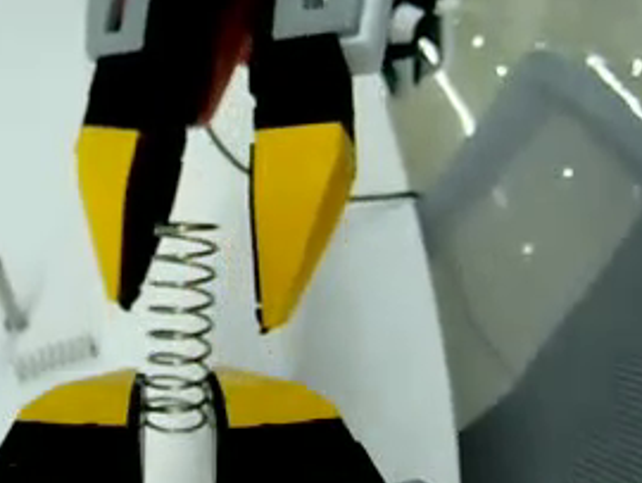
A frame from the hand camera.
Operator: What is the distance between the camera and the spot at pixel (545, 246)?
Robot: approximately 32.5 centimeters
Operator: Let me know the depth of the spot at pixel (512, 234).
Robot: approximately 34.9 centimeters
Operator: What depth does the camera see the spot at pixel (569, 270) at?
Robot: approximately 30.6 centimeters
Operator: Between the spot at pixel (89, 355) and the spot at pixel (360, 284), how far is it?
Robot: approximately 18.0 centimeters
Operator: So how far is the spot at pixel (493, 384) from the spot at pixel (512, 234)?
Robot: approximately 10.3 centimeters
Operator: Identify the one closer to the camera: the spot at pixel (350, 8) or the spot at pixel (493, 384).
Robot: the spot at pixel (350, 8)
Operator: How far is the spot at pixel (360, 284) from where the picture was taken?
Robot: approximately 34.6 centimeters
